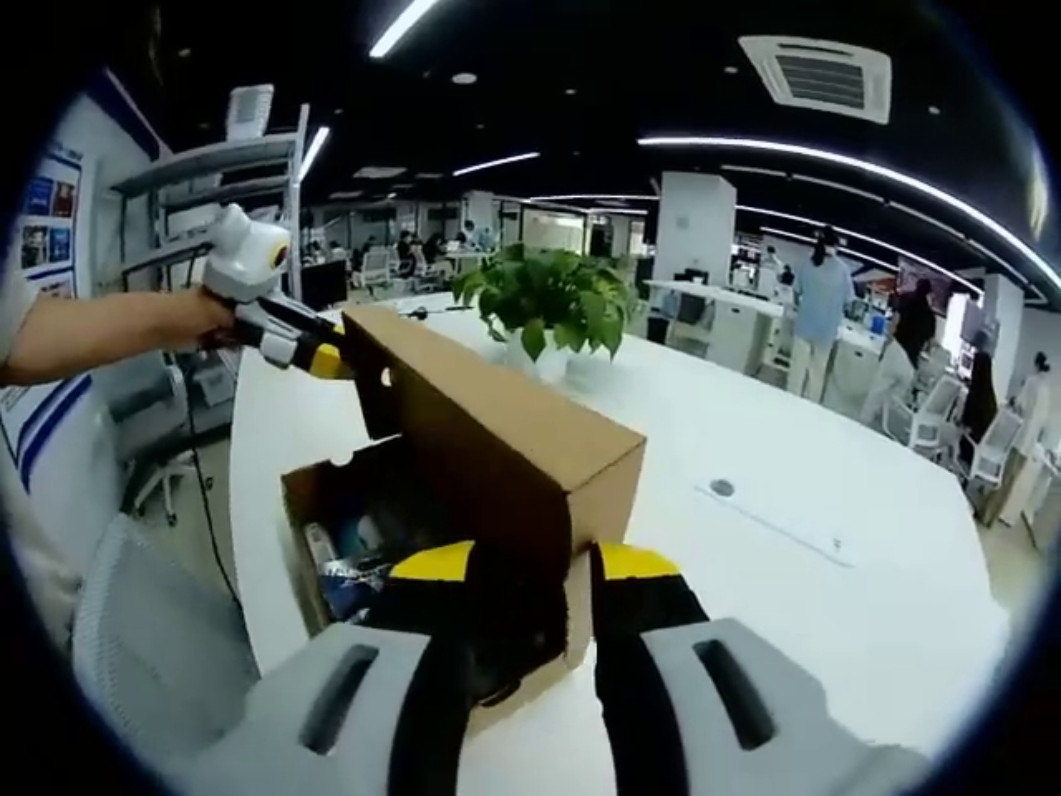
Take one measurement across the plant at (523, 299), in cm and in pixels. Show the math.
Real span ≈ 36.4 cm
Edges: (453, 283), (624, 323)
Span in the image = sqrt((624 - 453)^2 + (323 - 283)^2) = 176 px
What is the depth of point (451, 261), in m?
5.622
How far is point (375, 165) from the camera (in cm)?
490.1
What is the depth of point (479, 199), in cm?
600.4
